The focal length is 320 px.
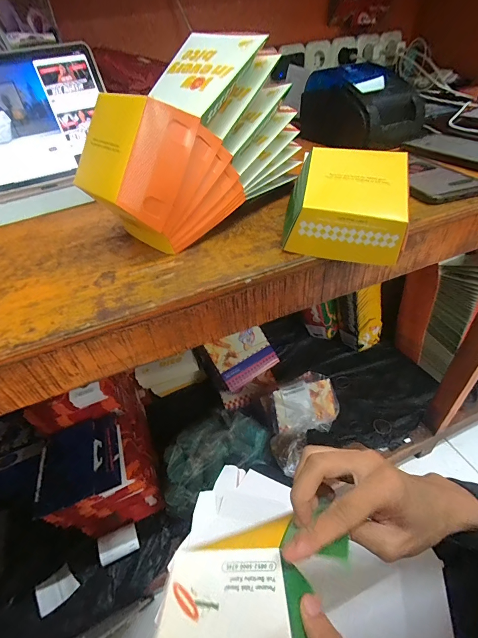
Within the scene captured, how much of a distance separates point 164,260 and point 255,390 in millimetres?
698

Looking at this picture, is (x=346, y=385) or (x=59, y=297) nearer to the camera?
(x=59, y=297)

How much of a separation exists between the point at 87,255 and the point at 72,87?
0.360 meters

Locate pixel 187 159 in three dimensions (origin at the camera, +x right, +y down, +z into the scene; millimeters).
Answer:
(-47, -145, 287)

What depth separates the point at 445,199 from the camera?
358mm

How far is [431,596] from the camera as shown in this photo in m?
0.349

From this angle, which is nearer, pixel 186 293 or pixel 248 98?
pixel 186 293

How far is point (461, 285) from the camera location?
82.9cm

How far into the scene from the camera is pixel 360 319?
103.5 centimetres

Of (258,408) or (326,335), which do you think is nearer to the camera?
(258,408)

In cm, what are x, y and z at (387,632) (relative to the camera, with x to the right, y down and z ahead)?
(16.0, 33.8, 34.2)

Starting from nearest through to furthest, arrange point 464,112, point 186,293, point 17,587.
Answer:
point 186,293
point 464,112
point 17,587

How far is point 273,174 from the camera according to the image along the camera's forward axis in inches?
15.68

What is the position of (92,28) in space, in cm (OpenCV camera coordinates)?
(-35.1, -69.4, 75.8)

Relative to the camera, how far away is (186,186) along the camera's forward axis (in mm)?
298

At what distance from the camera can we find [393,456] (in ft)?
2.823

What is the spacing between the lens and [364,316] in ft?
3.352

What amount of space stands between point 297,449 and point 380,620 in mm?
454

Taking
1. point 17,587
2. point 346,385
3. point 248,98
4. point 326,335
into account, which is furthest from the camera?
point 326,335

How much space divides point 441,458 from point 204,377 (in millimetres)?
760

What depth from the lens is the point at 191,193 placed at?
12.05 inches

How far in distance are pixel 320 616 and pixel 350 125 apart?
0.611 metres

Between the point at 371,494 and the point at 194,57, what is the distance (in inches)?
16.93
